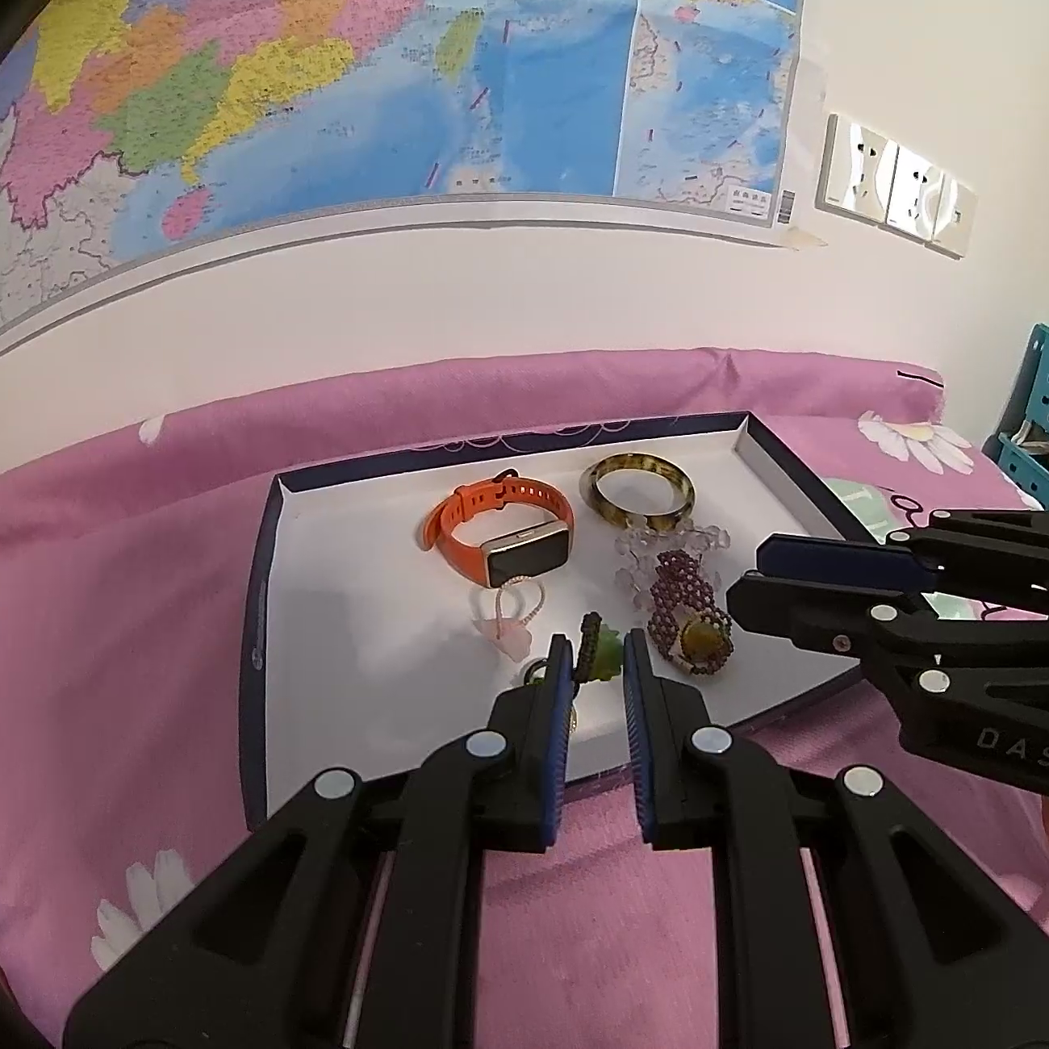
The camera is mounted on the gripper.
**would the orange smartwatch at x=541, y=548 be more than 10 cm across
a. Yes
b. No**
b

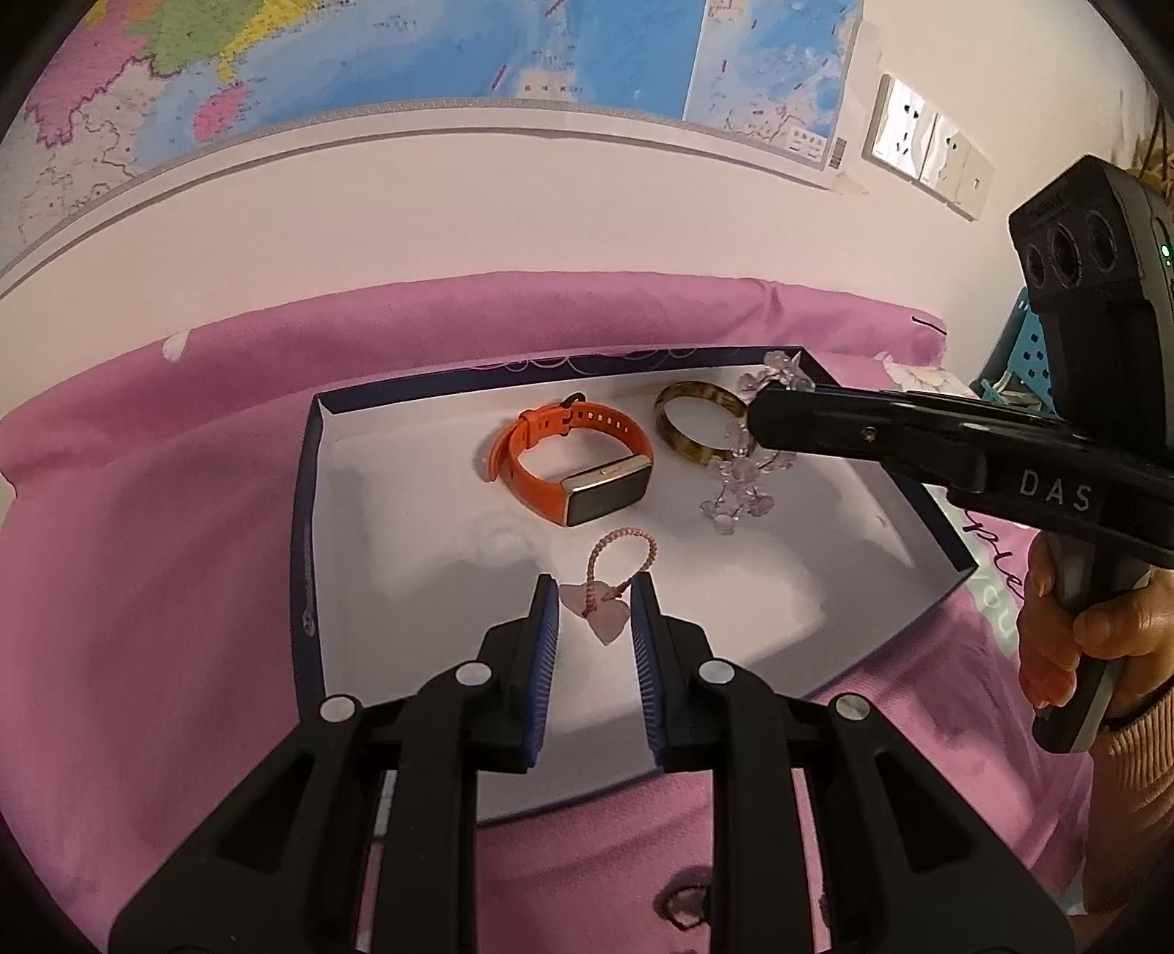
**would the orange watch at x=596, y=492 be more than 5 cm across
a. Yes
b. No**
a

